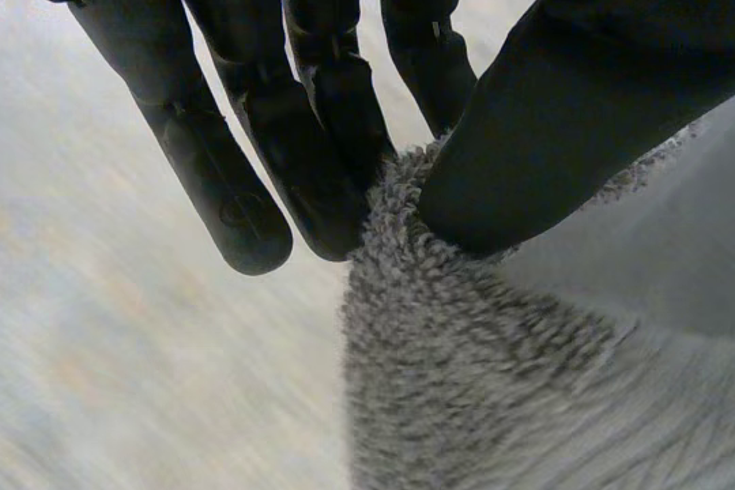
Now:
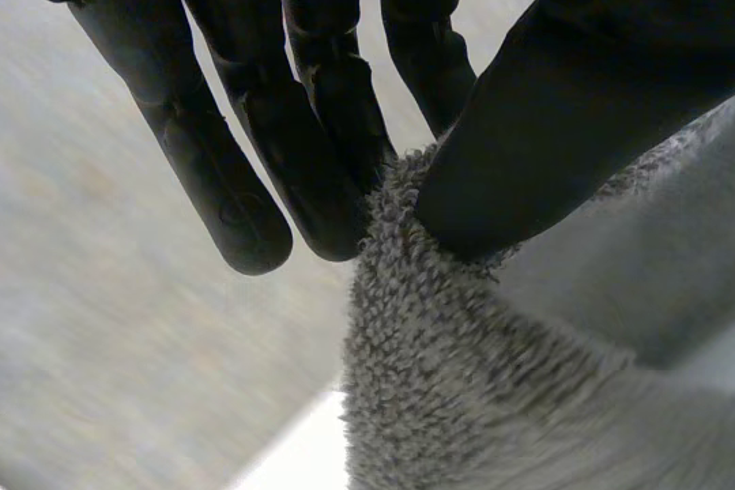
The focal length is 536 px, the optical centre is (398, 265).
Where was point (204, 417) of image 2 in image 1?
out of view
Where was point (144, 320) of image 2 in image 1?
[230, 445]
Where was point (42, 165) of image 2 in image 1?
[133, 272]
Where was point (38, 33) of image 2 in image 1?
[139, 138]
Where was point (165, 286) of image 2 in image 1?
[254, 405]
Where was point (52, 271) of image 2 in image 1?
[135, 388]
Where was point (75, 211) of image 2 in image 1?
[162, 321]
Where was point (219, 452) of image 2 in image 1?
out of view
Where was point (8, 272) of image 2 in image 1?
[91, 390]
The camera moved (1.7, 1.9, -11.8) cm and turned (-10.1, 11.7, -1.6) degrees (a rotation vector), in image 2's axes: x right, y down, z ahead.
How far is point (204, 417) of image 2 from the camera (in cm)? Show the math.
Match in image 1: out of view, so can't triangulate
Estimated depth ~ 70.6 cm
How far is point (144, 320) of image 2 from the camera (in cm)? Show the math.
Match in image 1: (230, 445)
Lens distortion: small
With the camera's turn undone = (230, 445) rotated by (10.1, -11.7, 1.6) degrees = (106, 349)
Parallax in x = 106 - 144 = -38 px
Pixels from centre = 106 - 398 = -292 px
Depth = (focal length * move right - pixels from centre * move ahead) / parallax = (536 * 1.7 - (-292) * (-11.8)) / (-38) = (911.2 - 3445.6) / (-38) = -2534.4 / (-38) = 66.7 cm
